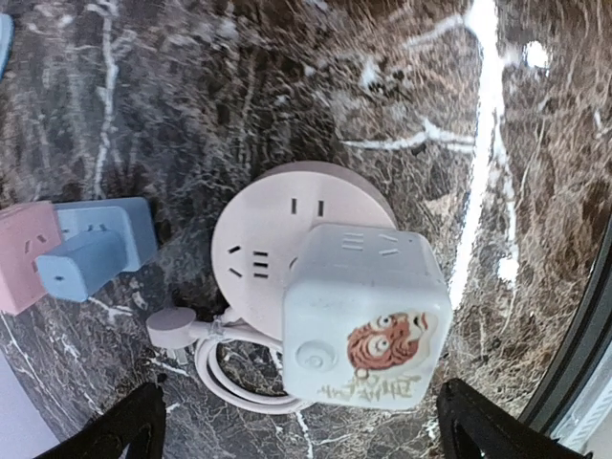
how far away is the round pinkish-white socket located at (273,234) from the camera in this shot
No need to be exact. I'd say 160 mm.
how far away is the white cube adapter located at (368,316) from the camera in this shot
No need to be exact. I'd say 97 mm.
how far away is the spot at pixel (367,80) from the camera in this shot
No need to be exact. I'd say 152 mm.
how far away is the spot at pixel (297,291) from the camera in this shot
No need to be exact. I'd say 101 mm.
how far away is the spot at pixel (476,411) from the camera in this shot
No need to be exact. I'd say 69 mm.
how far away is the spot at pixel (131,326) from the camera in this shot
No need to be exact. I'd say 249 mm.
In this picture, how far from the camera is the spot at pixel (373,382)? No need to be exact. Depth: 107 mm.
Give the depth of the spot at pixel (338,253) relative to the camera. No need to be exact. 119 mm.
